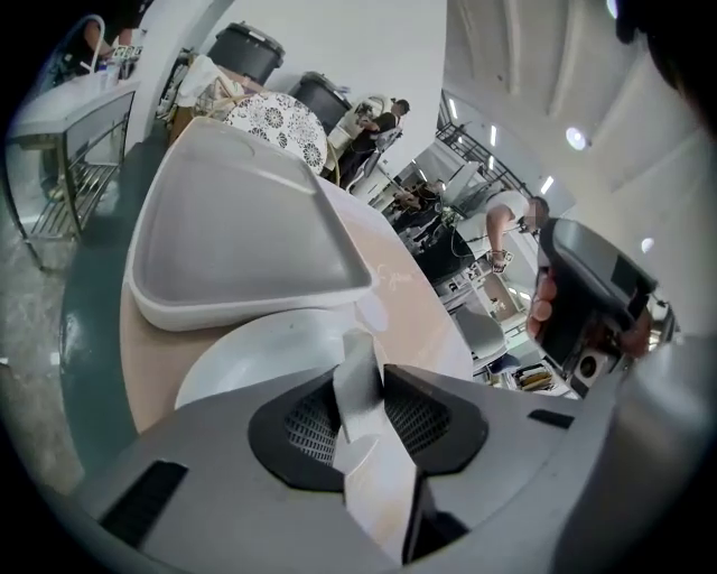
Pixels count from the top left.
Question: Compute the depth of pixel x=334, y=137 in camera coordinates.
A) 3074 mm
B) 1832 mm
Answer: B

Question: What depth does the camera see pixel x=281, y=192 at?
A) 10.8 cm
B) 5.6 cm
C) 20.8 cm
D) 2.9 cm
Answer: C

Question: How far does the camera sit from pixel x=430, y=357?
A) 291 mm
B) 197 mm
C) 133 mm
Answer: A

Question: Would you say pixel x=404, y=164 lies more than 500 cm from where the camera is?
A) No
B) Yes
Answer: A

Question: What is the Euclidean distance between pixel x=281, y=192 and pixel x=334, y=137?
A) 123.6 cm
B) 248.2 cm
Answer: B

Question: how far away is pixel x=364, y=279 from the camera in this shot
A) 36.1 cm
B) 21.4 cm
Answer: B

